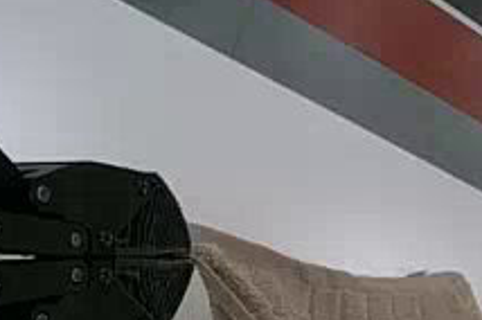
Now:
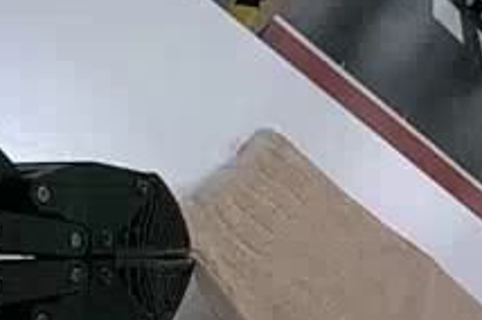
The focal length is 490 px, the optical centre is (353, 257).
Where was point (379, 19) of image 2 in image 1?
out of view
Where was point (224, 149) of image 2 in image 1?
out of view
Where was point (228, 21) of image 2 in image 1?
out of view
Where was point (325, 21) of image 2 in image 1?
out of view
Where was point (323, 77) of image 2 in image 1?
out of view
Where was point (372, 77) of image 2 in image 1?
out of view
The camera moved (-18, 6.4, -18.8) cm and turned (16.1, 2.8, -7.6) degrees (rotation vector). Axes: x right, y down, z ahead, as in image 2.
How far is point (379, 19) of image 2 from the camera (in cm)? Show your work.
Same point in image 1: out of view, so can't triangulate
Depth by eye ≈ 429.0 cm
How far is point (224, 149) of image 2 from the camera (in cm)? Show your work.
Same point in image 1: out of view, so can't triangulate
Depth by eye ≈ 41.9 cm
